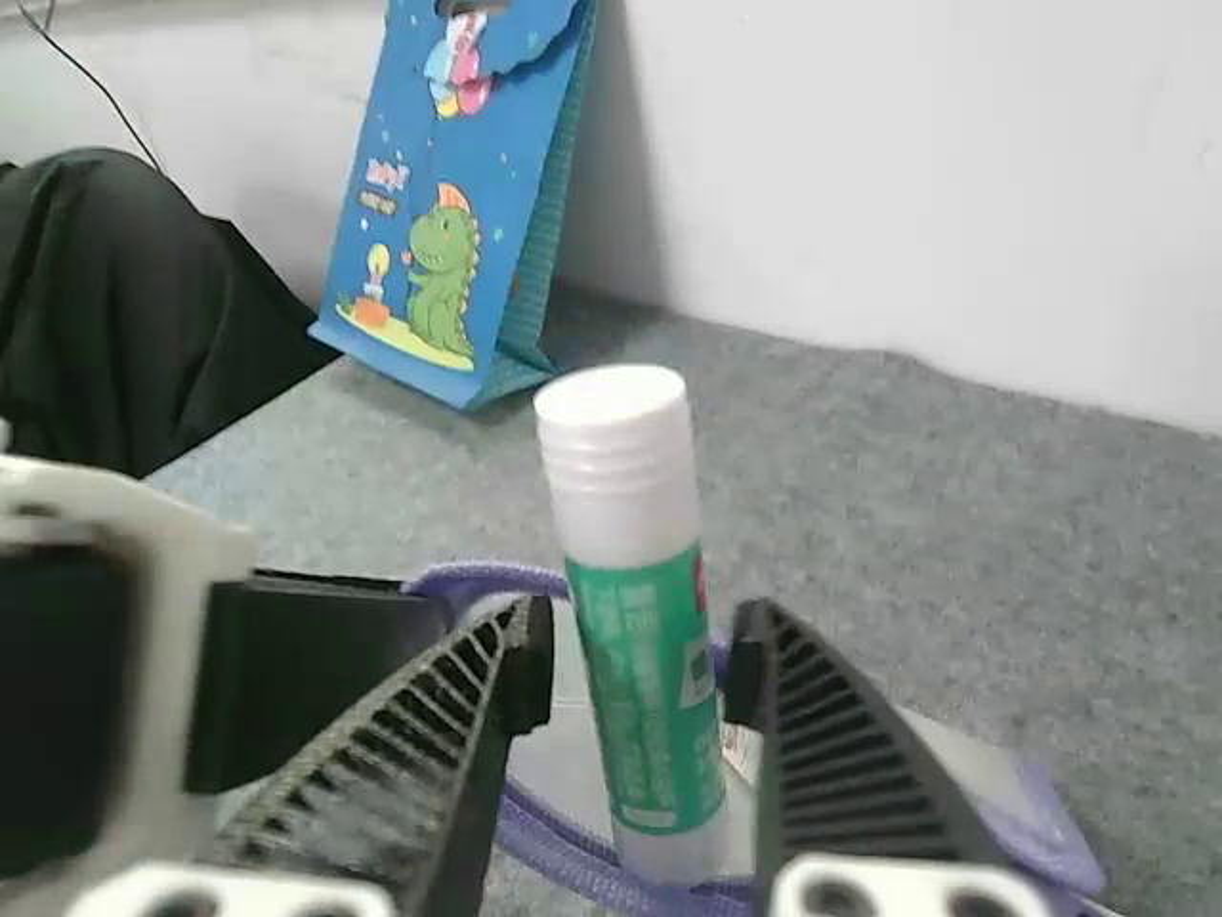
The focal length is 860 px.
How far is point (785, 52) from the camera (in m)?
0.443
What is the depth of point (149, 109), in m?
1.053
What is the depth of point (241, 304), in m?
0.748
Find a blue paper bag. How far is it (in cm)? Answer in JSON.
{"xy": [443, 256], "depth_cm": 54.9}
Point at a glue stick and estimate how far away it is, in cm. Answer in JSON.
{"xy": [613, 421], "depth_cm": 10.7}
